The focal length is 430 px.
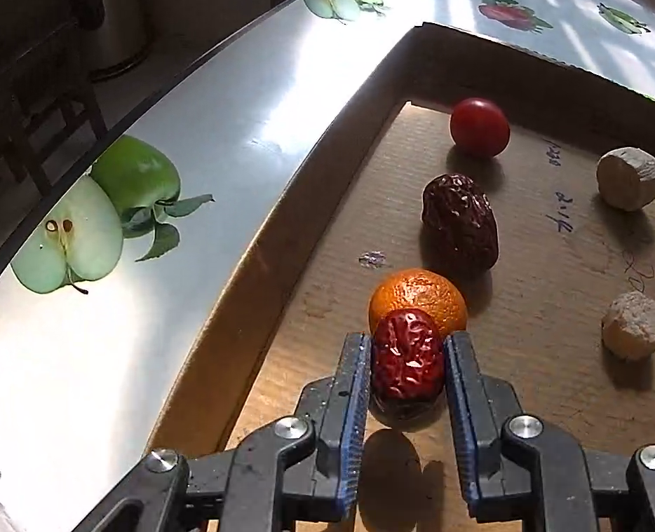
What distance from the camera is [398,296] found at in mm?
139

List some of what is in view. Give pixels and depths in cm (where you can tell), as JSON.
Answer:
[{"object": "smooth round red cherry tomato", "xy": [480, 127], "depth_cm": 19.5}, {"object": "small round orange mandarin", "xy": [419, 301]}]

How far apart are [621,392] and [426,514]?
9.3cm

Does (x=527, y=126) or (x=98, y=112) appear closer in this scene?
(x=527, y=126)

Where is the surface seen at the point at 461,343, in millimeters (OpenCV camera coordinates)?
(35, 21, 108)

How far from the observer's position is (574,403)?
139 mm

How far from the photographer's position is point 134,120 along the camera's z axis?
198mm

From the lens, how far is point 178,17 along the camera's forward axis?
5.228 feet

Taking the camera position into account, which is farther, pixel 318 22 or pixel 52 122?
pixel 52 122

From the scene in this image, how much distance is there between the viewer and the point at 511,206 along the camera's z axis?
19.3 centimetres

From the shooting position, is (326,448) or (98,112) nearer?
(326,448)

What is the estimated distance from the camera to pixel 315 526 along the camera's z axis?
0.122 metres

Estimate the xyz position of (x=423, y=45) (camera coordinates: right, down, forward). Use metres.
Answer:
(0.056, -0.137, 0.238)

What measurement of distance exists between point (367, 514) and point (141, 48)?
2.006 m

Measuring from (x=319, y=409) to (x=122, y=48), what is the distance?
76.01 inches

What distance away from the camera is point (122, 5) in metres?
1.409

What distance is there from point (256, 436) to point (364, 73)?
0.794 feet

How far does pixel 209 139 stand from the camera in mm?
212
